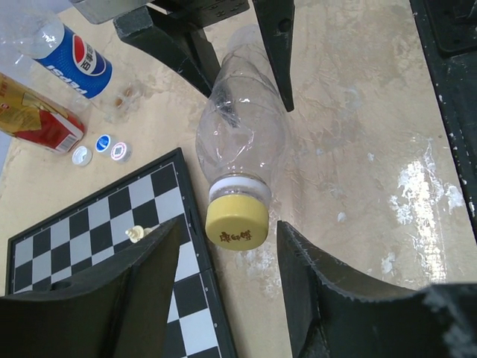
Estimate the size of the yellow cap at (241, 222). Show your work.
Physical size ≈ 2.8 cm
Opposite edges: (206, 222), (267, 222)
Size in pixels = 267 − 206 = 61 px
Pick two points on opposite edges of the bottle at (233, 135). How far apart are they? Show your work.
Physical size ≈ 5.2 cm
Opposite edges: (198, 127), (286, 147)
Size in pixels = √((286 − 198)² + (147 − 127)²) = 90 px
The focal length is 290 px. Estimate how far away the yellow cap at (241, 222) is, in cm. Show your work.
Distance = focal length × physical size / size in pixels = 290 × 2.8 / 61 = 13.3 cm
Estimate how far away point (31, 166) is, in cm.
50.8
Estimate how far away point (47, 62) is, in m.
0.338
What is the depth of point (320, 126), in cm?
33.3
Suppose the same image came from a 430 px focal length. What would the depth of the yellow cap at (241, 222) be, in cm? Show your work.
Distance = focal length × physical size / size in pixels = 430 × 2.8 / 61 = 19.7 cm
